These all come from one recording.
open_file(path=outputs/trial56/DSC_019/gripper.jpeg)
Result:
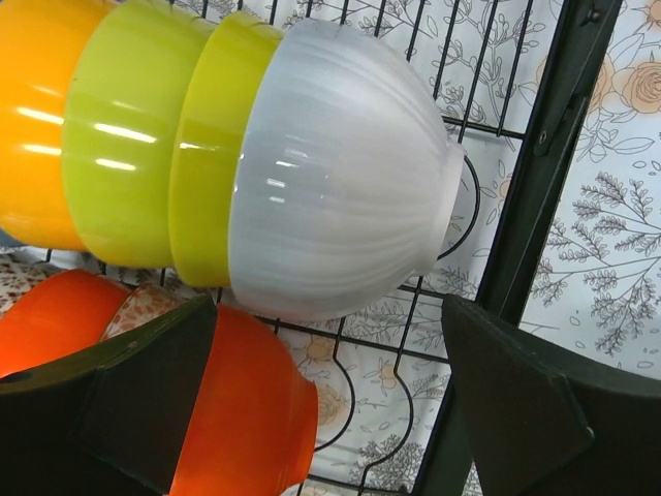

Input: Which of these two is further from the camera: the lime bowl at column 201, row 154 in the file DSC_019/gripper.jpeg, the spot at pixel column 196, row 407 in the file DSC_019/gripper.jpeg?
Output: The spot at pixel column 196, row 407 in the file DSC_019/gripper.jpeg
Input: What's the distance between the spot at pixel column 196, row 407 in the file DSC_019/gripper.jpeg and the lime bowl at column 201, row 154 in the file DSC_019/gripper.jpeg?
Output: Around 9.1 cm
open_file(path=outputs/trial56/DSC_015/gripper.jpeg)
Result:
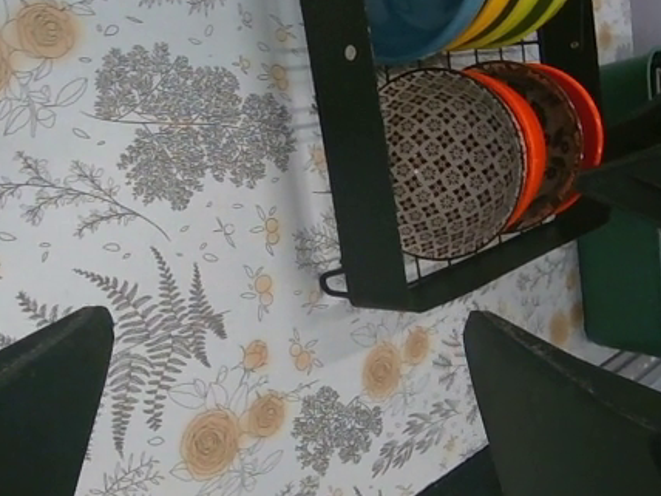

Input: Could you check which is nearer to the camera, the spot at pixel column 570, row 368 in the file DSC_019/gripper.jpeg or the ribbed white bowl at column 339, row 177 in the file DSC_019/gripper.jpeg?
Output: The spot at pixel column 570, row 368 in the file DSC_019/gripper.jpeg
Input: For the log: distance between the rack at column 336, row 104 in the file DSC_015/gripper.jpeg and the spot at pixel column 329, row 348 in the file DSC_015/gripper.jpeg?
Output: Around 16.2 cm
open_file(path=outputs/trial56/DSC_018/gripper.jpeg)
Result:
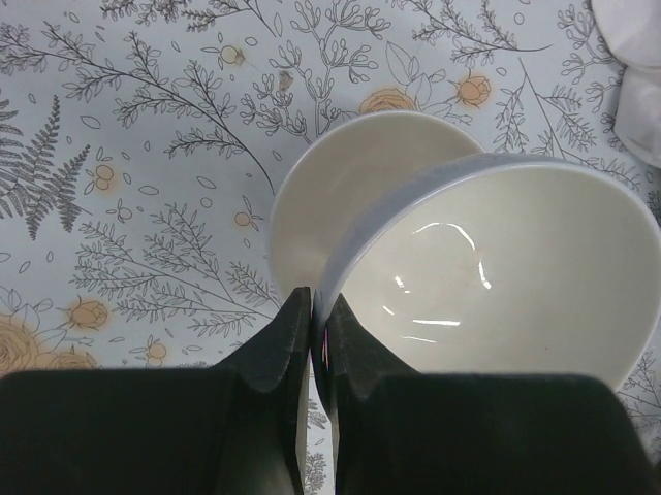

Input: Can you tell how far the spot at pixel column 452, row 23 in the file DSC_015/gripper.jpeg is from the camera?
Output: Around 33.6 cm
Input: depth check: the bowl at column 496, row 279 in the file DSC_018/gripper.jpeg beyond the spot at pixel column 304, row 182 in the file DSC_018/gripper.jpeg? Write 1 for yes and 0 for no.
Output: 0
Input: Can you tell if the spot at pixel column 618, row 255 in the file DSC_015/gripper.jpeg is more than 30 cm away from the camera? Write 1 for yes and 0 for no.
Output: 1
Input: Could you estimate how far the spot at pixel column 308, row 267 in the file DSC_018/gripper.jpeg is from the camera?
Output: Around 20.2 cm
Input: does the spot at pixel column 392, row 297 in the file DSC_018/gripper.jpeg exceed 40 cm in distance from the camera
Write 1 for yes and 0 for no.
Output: 0
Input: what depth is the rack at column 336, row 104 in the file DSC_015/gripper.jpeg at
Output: Around 35.3 cm
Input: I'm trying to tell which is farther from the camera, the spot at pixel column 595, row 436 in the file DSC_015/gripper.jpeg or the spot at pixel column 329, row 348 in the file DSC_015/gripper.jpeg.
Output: The spot at pixel column 329, row 348 in the file DSC_015/gripper.jpeg
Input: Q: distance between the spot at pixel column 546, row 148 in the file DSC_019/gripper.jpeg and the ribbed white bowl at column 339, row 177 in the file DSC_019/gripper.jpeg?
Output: Around 10.5 cm
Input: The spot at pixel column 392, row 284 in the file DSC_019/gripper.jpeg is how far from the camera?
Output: Around 14.4 cm
